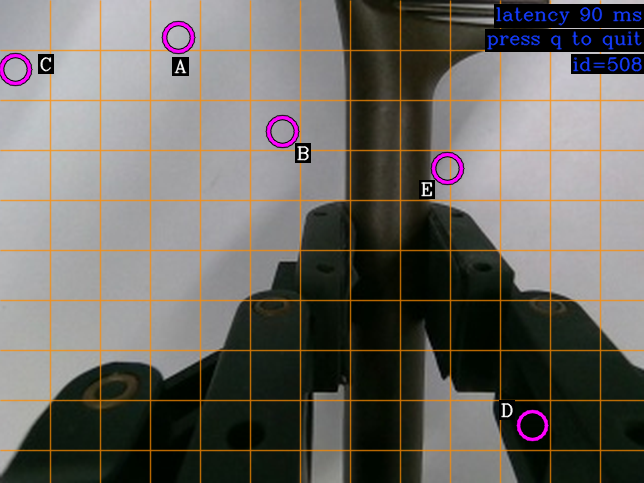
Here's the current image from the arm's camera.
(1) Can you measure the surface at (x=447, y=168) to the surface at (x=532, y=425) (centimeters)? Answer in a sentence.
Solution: The actual distance between the surface at (x=447, y=168) and the surface at (x=532, y=425) is close to 7.9 cm.
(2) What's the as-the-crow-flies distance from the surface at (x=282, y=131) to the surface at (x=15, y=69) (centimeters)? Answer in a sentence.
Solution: The 3D distance between the surface at (x=282, y=131) and the surface at (x=15, y=69) comes to 7.6 cm.
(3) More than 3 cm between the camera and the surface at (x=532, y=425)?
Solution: yes
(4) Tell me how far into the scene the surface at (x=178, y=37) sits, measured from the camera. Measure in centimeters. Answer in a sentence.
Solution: In this image, the depth of the surface at (x=178, y=37) is roughly 12.6 cm.
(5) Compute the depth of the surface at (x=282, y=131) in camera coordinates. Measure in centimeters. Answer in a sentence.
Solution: The surface at (x=282, y=131) sits 12.8 cm from the camera.
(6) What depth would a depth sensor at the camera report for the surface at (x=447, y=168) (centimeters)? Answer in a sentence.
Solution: The camera's distance to the surface at (x=447, y=168) comes out to 12.7 cm.
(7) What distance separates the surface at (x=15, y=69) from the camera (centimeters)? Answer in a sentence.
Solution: In this image, the depth of the surface at (x=15, y=69) is roughly 12.8 cm.
